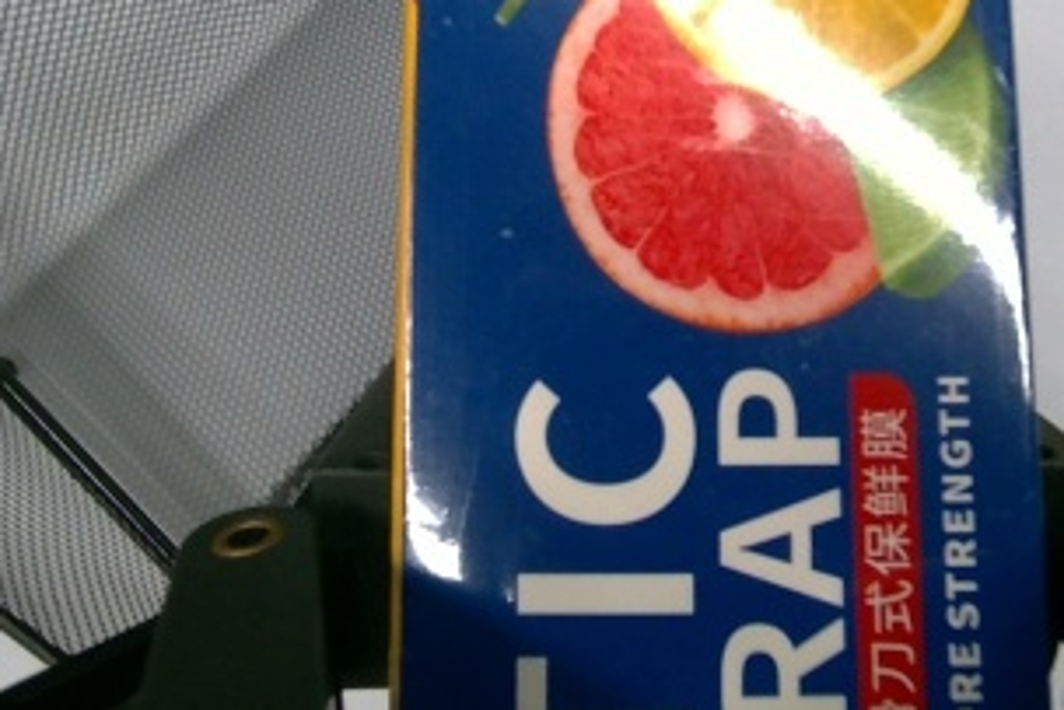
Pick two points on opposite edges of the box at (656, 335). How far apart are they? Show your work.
True size: about 5.9 cm
Edges: (400, 335), (1027, 335)
Size in pixels = 1027 - 400 = 627 px
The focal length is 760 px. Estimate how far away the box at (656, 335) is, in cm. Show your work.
Distance from the camera = focal length * true size / size in pixels = 760 * 5.9 / 627 = 7.2 cm
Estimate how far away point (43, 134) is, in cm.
30.7
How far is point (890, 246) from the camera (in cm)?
7.1
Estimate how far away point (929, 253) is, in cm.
7.1
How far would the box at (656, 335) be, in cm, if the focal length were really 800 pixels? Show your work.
Distance from the camera = focal length * true size / size in pixels = 800 * 5.9 / 627 = 7.5 cm
